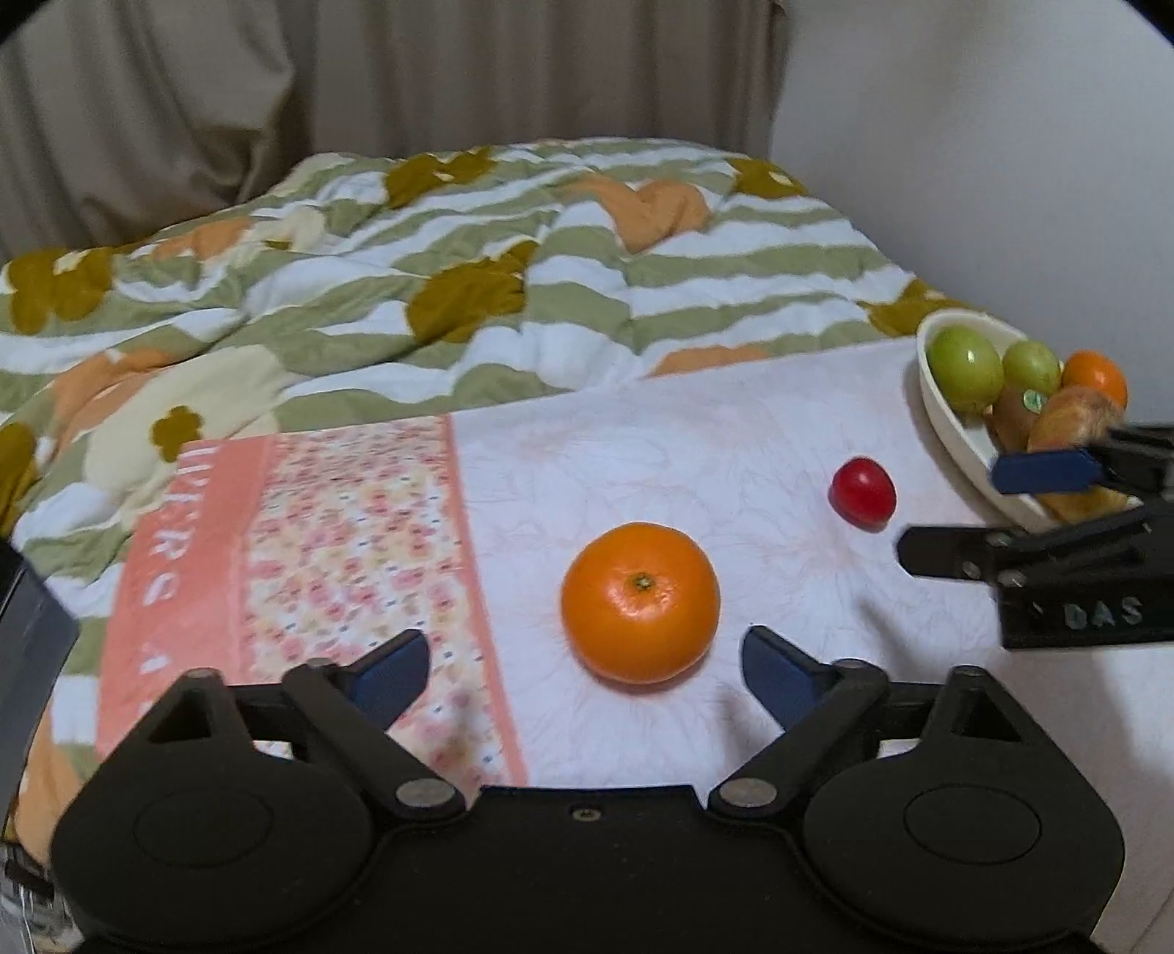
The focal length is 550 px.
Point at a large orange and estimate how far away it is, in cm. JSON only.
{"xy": [642, 601], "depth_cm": 18.0}
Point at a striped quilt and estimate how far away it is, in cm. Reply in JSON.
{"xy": [373, 289], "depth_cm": 62.9}
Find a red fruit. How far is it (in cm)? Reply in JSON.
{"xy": [862, 494], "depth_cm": 23.8}
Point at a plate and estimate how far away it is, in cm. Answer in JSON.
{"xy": [968, 442], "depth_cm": 24.1}
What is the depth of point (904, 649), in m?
0.213
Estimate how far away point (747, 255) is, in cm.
73.8
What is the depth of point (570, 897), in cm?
4.6
